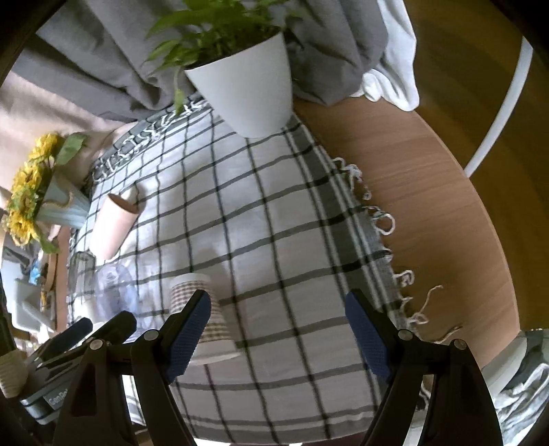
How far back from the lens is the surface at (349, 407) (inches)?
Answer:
About 6.3 inches
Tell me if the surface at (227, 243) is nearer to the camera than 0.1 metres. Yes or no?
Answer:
No
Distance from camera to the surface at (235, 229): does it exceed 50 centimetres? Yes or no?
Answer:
No
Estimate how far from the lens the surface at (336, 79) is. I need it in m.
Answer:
About 0.260 metres
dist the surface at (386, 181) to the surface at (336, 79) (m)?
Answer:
About 0.186 metres
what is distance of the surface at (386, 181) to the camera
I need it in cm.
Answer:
About 24.0 centimetres
